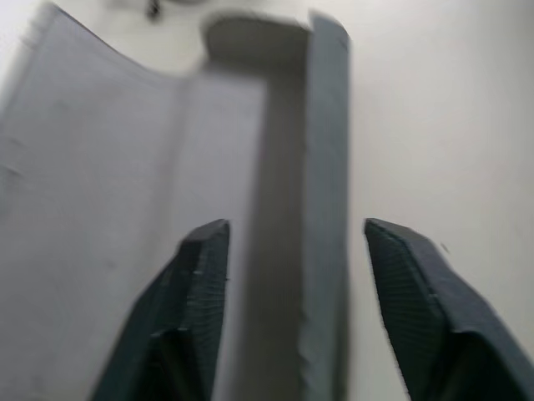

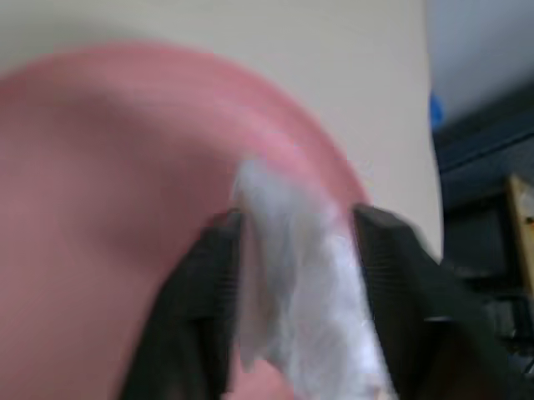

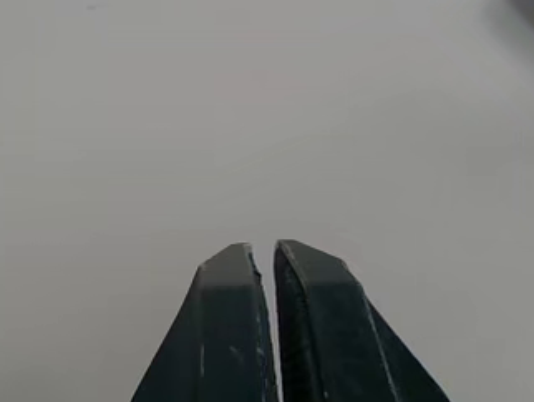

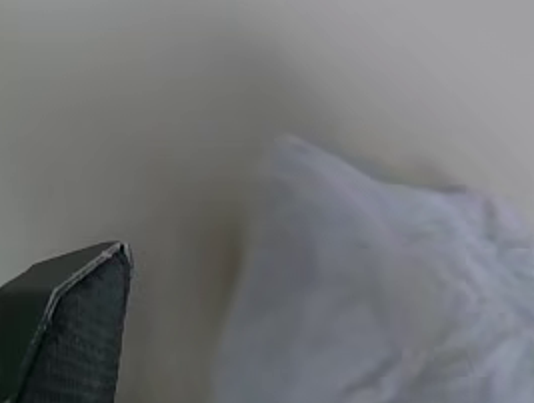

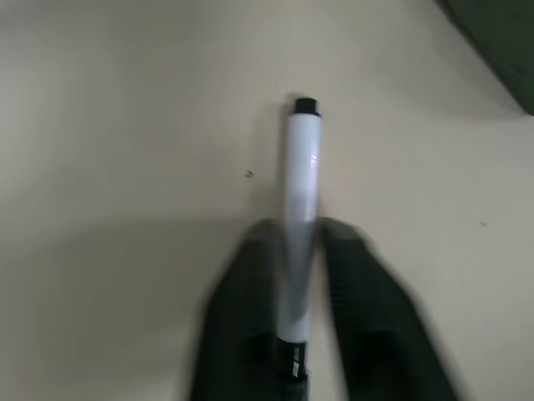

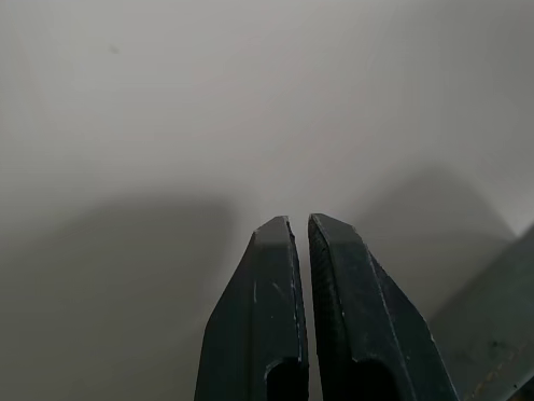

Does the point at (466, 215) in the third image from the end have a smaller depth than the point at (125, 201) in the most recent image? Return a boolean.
false

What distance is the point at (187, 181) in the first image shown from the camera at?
12.9 centimeters

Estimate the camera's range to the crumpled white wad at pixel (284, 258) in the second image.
10.2 centimeters

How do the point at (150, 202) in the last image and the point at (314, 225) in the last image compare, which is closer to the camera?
the point at (314, 225) in the last image

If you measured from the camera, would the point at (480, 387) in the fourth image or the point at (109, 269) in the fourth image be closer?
the point at (109, 269) in the fourth image

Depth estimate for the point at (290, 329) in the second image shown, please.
9.6 centimeters

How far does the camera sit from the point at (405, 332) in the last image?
6.4 centimeters

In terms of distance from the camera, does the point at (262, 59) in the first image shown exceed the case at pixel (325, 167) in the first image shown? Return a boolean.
true

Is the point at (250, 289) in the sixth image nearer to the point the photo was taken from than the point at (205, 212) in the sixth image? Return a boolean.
true

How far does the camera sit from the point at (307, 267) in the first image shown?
8.6 centimeters

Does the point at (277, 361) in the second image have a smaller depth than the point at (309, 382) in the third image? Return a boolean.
false

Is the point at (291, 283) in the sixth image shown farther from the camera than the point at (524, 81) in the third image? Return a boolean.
false

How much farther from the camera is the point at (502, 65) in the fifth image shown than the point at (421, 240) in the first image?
3.0 centimeters

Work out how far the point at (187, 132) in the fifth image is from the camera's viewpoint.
10.7 centimeters

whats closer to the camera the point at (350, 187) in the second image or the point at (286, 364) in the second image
the point at (286, 364) in the second image

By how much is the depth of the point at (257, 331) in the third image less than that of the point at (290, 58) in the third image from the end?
7.6 centimeters

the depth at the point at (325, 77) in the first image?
11.8 centimeters

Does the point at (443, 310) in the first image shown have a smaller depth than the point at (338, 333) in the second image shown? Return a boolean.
true

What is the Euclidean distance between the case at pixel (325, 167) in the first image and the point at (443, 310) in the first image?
5.4 centimeters

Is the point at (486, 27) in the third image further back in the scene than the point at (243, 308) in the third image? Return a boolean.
true

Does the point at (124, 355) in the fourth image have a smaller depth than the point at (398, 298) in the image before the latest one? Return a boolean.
false

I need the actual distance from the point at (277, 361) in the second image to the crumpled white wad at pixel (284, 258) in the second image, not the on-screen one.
3.0 centimeters

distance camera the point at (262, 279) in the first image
10.8 centimeters

